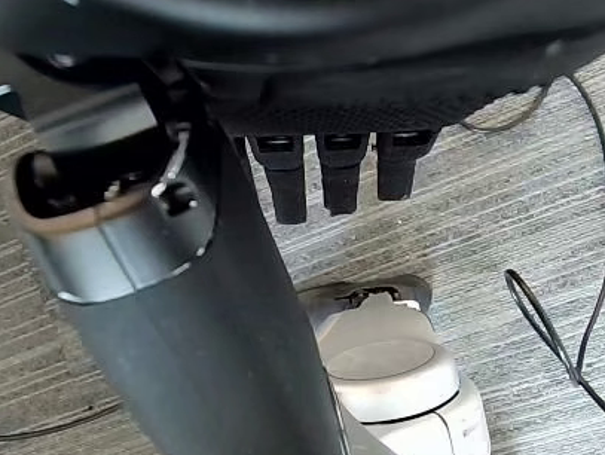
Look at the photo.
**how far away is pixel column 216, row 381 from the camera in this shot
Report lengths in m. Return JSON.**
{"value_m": 0.073}

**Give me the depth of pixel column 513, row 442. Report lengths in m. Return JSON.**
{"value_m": 0.532}

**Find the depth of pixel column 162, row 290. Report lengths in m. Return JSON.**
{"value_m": 0.065}

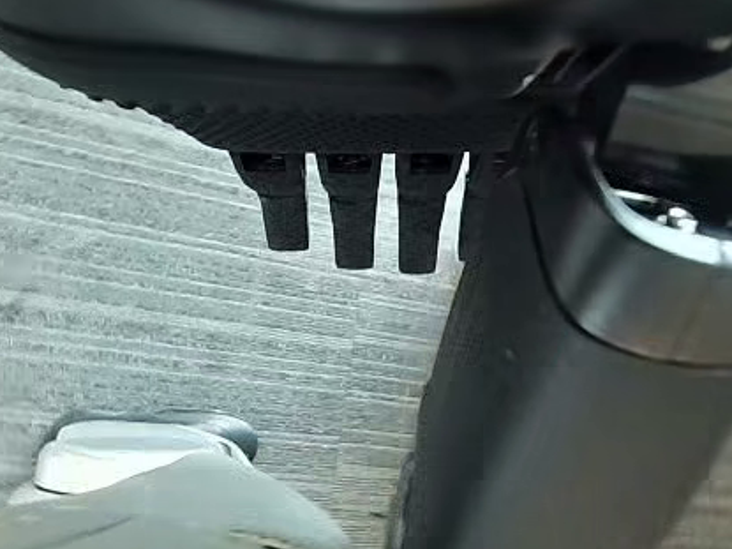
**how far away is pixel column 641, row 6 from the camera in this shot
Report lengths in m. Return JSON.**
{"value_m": 0.046}

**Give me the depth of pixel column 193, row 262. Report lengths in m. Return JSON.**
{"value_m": 0.540}

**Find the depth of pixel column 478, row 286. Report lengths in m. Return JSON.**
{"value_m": 0.072}

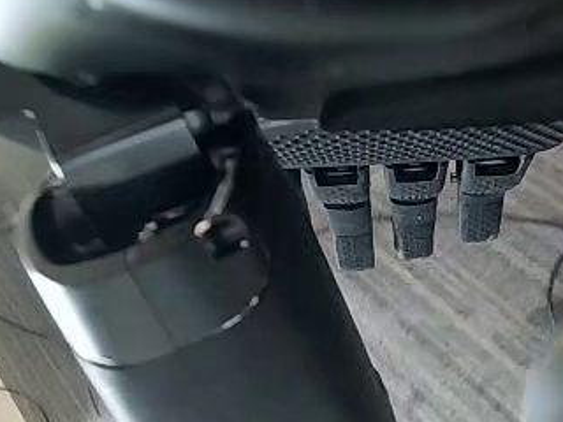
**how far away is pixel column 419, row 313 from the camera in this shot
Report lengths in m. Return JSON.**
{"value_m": 0.604}

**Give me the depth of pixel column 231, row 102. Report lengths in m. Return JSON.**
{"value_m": 0.068}

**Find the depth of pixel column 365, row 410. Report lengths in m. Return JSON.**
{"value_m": 0.082}

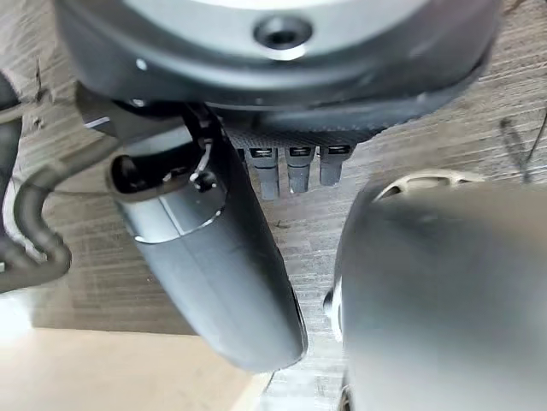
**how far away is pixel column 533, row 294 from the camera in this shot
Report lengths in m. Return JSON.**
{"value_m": 0.118}

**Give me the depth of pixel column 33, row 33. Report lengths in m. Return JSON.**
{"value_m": 0.904}

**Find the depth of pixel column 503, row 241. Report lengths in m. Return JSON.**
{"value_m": 0.103}

